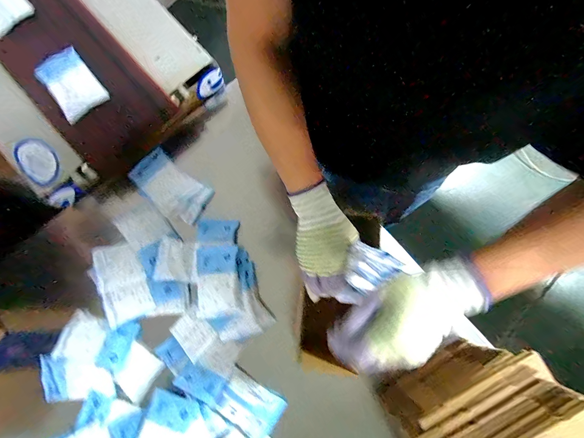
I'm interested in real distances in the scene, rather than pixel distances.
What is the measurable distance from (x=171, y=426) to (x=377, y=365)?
1.528 ft

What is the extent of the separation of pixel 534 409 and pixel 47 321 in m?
0.92

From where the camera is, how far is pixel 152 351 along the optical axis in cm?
56.8

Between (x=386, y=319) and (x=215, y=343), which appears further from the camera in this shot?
(x=215, y=343)

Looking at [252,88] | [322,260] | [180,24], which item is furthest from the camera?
[180,24]

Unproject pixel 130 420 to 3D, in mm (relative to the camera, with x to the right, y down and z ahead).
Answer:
(-311, 386, 538)

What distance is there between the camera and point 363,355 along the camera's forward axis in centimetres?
27.4

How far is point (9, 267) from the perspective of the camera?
22.74 inches

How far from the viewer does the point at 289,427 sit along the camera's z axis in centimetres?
66.6

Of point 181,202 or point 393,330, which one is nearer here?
point 393,330

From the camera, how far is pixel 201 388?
537mm

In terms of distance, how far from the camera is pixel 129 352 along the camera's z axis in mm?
554

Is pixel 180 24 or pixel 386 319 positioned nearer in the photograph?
pixel 386 319

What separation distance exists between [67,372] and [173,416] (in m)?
0.23

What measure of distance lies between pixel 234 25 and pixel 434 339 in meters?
0.39

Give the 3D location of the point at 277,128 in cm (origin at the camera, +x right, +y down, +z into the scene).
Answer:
(-1.9, -12.0, 37.2)

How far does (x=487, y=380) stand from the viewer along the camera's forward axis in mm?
454

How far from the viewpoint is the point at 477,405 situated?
0.43 m

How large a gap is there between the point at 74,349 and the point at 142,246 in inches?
9.49

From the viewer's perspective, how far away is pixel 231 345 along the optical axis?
555mm

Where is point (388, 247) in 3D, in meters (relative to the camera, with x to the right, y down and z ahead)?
(0.146, 0.044, 0.428)

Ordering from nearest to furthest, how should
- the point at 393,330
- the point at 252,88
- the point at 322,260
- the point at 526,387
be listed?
the point at 393,330 < the point at 252,88 < the point at 322,260 < the point at 526,387

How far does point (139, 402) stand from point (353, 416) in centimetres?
46.7
